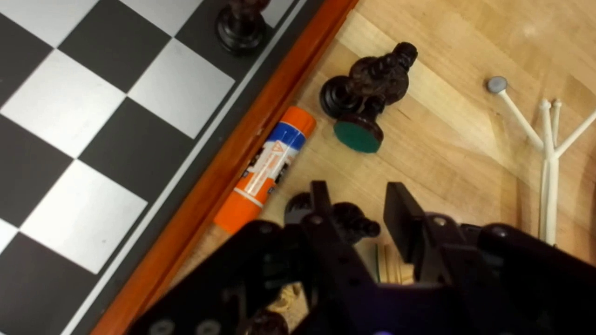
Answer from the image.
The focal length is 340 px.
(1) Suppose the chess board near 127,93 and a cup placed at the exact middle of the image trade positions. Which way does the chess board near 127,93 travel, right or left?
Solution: right
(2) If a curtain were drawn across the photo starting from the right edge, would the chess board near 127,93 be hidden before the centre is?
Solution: no
